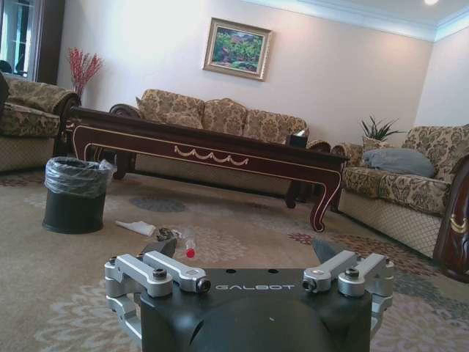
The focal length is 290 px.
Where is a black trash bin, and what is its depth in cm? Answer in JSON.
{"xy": [74, 195], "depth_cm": 108.4}
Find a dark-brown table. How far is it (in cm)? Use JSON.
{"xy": [206, 150], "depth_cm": 174.5}
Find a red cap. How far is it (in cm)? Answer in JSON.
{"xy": [190, 254], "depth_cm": 104.5}
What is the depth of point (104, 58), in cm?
360.4
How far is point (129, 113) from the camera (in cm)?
277.4
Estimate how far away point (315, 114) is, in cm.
382.2
